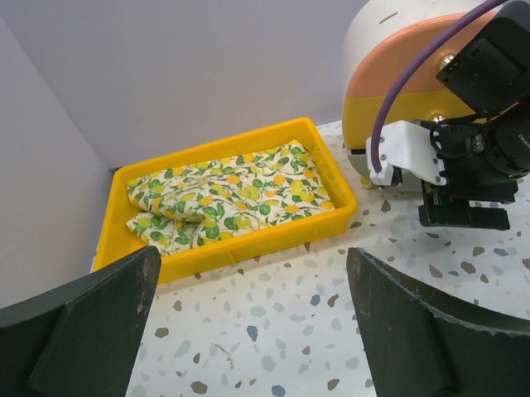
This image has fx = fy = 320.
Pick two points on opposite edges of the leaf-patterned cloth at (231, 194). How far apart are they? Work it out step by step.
Physical span ≈ 32.9 cm
Endpoints: (127, 223), (315, 171)
Apparent span = √((315 − 127)² + (223 − 171)²) = 195 px
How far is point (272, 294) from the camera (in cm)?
43.2
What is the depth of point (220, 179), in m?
0.54
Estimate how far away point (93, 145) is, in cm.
67.2
